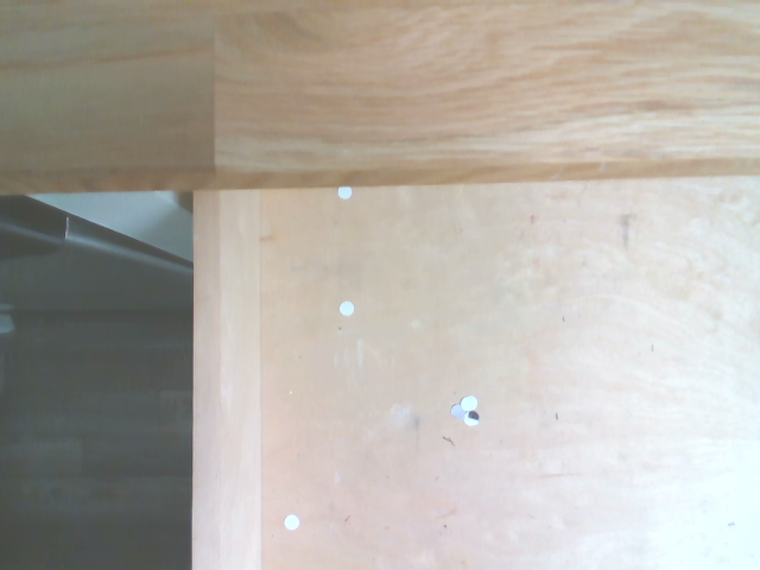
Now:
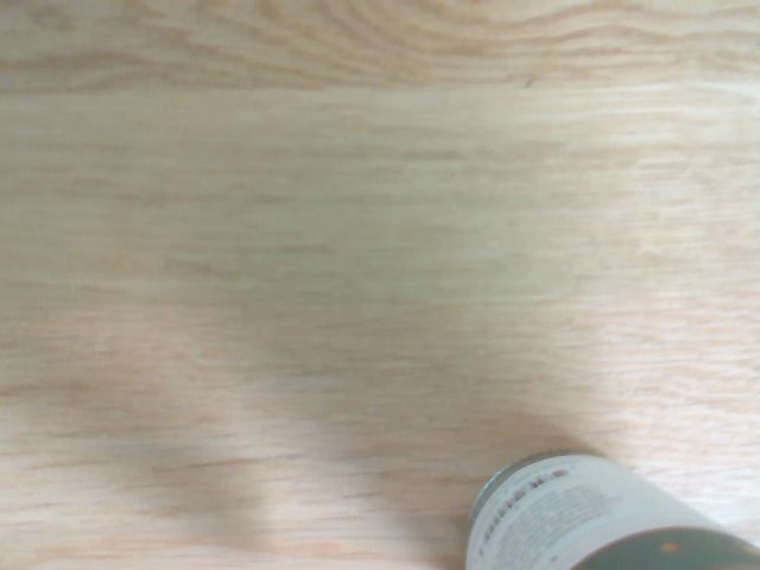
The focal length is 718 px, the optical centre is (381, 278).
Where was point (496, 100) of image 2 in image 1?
out of view
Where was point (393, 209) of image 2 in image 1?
out of view
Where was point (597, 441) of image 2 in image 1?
out of view
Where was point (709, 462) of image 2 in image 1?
out of view
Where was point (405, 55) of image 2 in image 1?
out of view
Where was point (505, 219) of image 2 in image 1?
out of view
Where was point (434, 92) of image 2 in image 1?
out of view
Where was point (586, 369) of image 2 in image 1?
out of view
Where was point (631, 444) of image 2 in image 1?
out of view
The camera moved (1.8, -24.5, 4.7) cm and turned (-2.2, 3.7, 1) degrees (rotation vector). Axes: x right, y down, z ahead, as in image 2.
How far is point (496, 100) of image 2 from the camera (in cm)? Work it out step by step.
In image 1: out of view, so can't triangulate
Depth by eye ~ 16.8 cm
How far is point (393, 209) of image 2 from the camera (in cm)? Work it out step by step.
In image 1: out of view, so can't triangulate
Depth by eye ~ 16.6 cm
